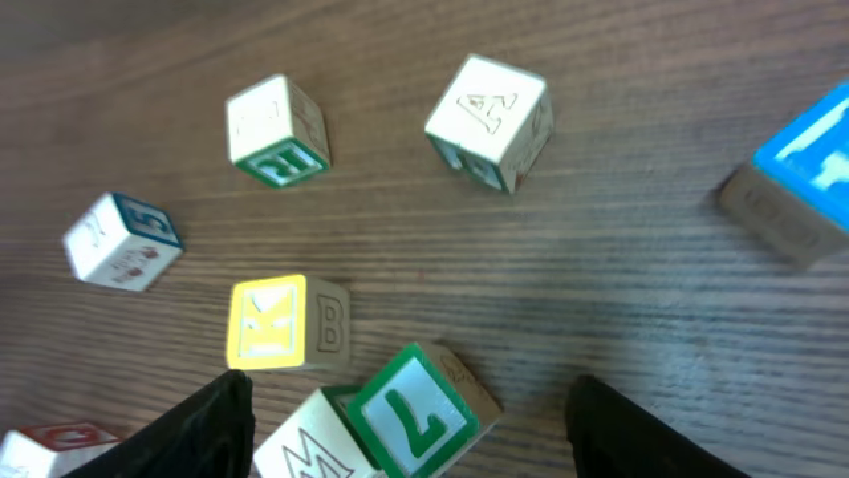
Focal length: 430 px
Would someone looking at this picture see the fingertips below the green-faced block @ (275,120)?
Yes.
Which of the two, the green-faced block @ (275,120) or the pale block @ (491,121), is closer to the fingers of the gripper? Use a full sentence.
Considering the green-faced block @ (275,120) and the pale block @ (491,121), the one nearest the gripper tips turns out to be the pale block.
